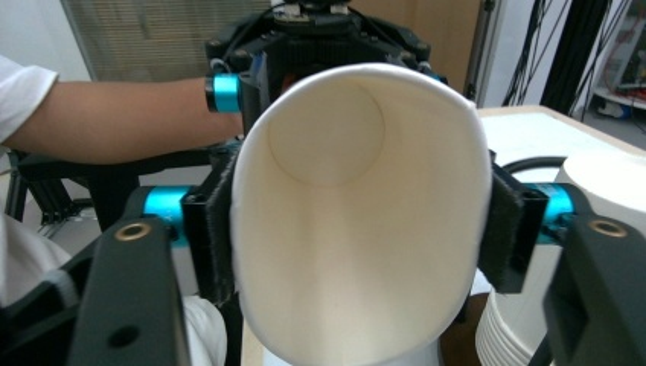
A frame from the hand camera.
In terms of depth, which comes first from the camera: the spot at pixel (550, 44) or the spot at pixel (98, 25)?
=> spot at pixel (550, 44)
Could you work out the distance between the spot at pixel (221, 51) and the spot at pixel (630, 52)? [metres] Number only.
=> 3.34
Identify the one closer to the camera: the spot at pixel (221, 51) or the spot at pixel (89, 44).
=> spot at pixel (221, 51)
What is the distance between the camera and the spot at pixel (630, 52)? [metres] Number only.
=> 2.41
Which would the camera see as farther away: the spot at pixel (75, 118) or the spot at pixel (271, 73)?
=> spot at pixel (75, 118)
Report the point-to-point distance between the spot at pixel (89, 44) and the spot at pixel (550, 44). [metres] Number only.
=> 2.43
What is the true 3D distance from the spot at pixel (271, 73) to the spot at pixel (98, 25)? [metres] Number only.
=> 2.41
